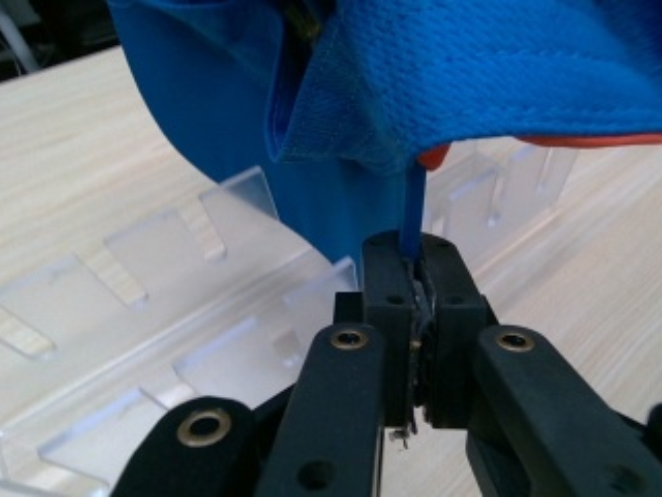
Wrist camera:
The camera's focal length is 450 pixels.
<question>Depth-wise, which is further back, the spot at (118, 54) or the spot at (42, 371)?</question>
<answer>The spot at (118, 54).</answer>
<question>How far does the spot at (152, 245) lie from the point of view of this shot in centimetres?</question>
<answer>Approximately 18.9cm.</answer>
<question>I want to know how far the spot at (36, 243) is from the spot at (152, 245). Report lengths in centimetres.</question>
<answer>Approximately 13.2cm.</answer>
